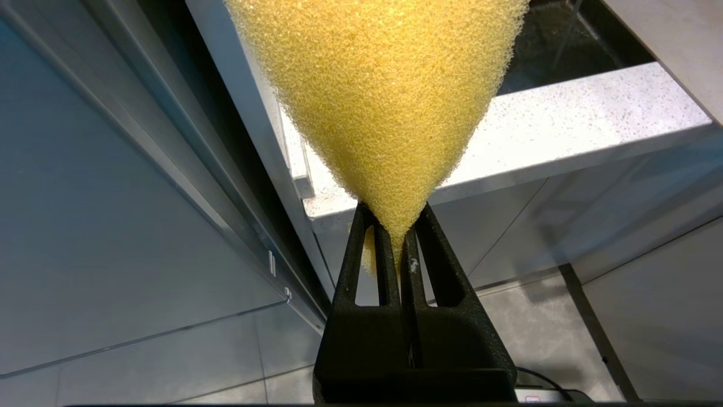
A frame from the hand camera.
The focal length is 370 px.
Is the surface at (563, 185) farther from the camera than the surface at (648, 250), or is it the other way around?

The surface at (648, 250)

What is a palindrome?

It is a word or phrase that reads the same forwards and backwards.

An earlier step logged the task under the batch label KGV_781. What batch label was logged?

KGV_781

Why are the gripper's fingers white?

The gripper's fingers are actually black, not white.

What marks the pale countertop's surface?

It has small, fine speckles scattered across it.

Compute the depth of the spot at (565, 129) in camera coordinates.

408 millimeters

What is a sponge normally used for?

It is normally used for wiping and cleaning surfaces or dishes.

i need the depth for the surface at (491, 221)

539 millimeters

